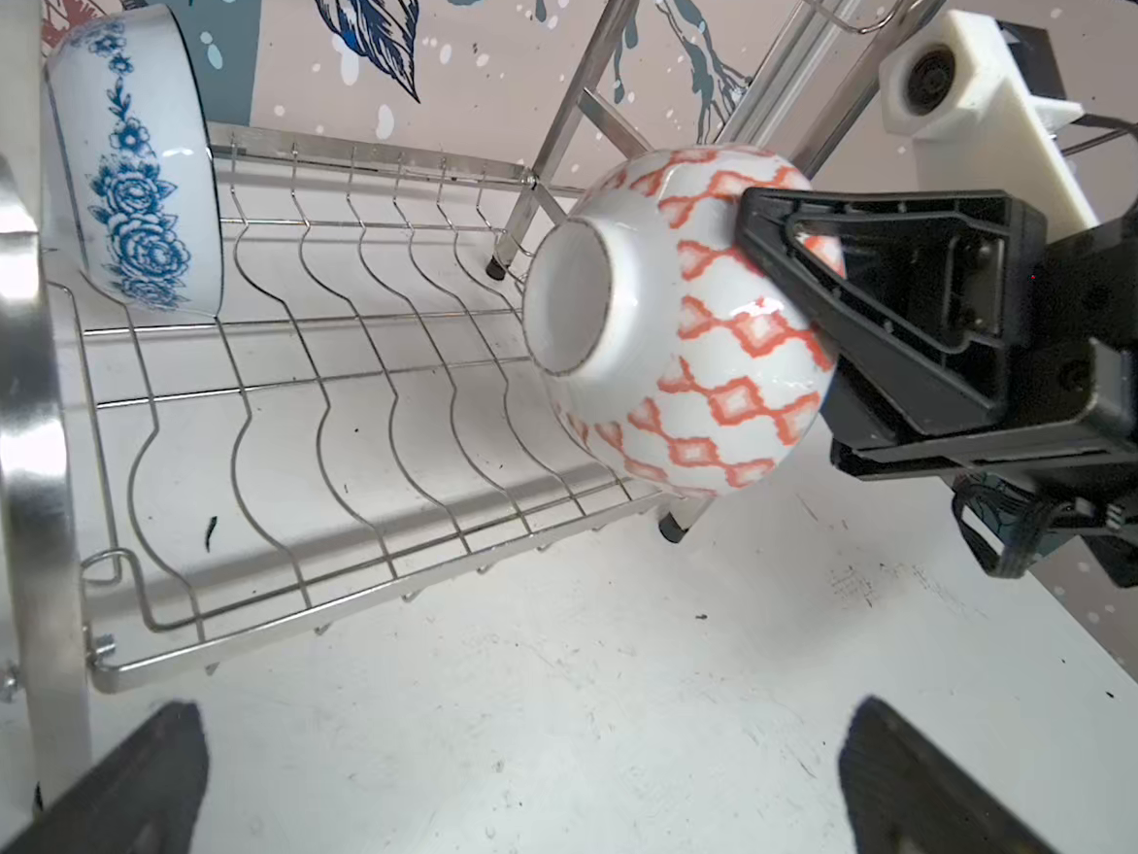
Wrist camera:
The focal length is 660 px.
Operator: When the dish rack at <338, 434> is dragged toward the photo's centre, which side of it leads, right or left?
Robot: Right.
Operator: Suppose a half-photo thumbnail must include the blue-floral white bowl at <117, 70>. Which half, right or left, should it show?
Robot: Left.
